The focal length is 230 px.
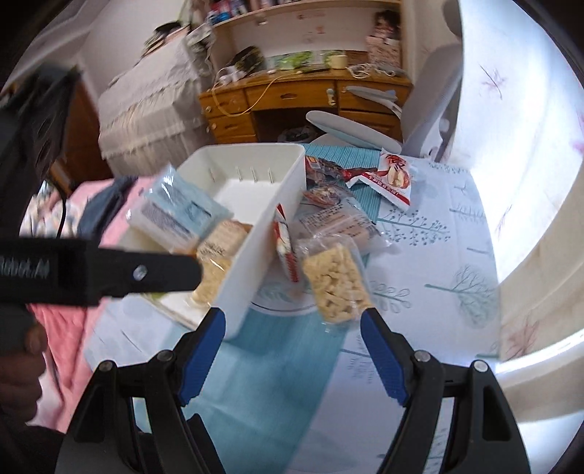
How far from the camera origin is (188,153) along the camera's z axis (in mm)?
1318

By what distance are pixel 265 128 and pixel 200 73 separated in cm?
61.4

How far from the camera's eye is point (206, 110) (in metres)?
1.107

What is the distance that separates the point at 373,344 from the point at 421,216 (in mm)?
312

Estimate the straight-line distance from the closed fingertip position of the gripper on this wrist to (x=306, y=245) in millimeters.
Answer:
144

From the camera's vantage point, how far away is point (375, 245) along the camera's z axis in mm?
295

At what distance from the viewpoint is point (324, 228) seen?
0.947 ft

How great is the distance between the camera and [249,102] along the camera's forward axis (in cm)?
101.3

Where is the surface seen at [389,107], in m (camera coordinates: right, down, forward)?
(0.418, -0.628, 0.765)

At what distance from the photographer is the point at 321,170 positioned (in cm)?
37.0

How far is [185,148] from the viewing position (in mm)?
1291

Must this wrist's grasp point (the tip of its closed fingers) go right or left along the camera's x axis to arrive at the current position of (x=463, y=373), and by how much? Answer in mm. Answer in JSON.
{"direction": "right", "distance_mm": 68}

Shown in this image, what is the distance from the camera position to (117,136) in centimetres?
133.4

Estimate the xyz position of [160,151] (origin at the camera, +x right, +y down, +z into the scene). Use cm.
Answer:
(-100.2, -75.5, 135.2)

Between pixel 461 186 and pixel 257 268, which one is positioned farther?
pixel 461 186

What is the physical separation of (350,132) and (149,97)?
1.566 metres

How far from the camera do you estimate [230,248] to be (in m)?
0.337

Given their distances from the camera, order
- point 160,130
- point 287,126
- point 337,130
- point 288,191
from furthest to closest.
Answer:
point 287,126 → point 160,130 → point 337,130 → point 288,191

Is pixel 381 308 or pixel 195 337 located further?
pixel 381 308

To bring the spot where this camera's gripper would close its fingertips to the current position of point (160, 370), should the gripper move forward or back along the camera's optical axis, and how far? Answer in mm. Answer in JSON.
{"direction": "back", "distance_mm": 65}

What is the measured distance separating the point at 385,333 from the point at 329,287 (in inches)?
5.92

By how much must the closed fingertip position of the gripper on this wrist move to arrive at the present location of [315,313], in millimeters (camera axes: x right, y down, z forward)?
(26, 41, 142)

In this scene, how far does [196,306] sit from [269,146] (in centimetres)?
28.8

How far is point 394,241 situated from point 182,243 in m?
0.332

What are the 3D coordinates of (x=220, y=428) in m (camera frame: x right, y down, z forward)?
(-0.088, 0.214, 0.197)

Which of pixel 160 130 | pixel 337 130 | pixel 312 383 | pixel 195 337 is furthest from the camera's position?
pixel 160 130
